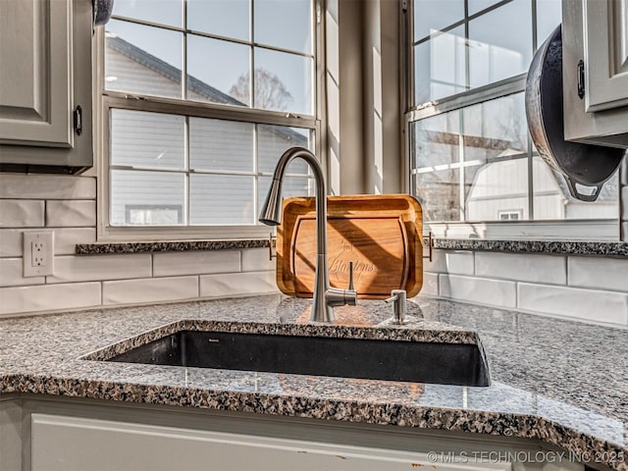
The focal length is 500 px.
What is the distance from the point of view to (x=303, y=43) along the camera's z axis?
1.94 meters

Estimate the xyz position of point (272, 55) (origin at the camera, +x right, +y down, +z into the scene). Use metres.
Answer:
(-0.16, -0.67, 1.88)

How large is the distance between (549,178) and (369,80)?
805 mm

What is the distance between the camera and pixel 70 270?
146 centimetres

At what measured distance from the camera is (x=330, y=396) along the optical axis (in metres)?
0.75

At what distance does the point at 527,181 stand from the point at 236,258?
3.10 feet

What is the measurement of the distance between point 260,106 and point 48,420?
1.27m

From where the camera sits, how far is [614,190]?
4.09ft

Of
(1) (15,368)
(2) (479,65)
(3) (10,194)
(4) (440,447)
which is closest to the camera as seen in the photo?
(4) (440,447)

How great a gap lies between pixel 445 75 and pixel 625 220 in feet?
2.67

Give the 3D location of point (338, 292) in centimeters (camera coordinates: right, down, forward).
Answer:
(6, 14, 127)

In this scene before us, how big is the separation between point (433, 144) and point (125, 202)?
3.49 feet

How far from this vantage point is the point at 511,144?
1512mm

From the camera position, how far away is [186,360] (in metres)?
1.32

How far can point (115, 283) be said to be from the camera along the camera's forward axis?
1.52 meters

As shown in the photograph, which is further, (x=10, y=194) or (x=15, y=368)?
(x=10, y=194)

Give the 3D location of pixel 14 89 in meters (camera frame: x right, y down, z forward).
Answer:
(-0.66, -0.32, 1.11)

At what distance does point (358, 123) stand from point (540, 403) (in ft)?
4.61

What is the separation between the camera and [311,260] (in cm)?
157

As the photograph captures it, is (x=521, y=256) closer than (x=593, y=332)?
No

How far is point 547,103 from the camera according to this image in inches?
41.6

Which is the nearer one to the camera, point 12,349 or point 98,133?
point 12,349

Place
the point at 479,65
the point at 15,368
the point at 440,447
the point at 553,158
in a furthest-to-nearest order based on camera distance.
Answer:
the point at 479,65
the point at 553,158
the point at 15,368
the point at 440,447
